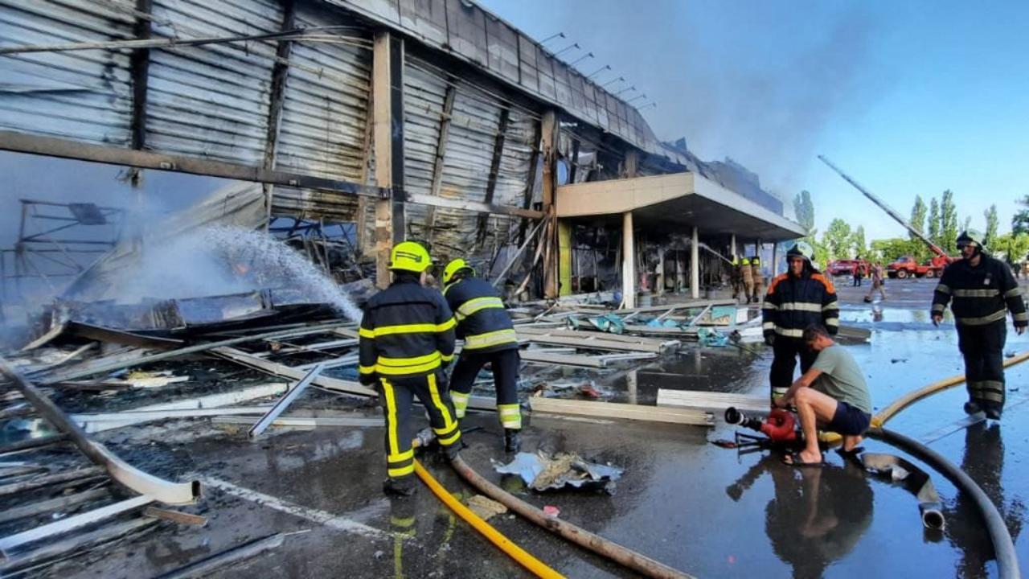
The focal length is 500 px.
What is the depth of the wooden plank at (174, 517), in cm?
268.4
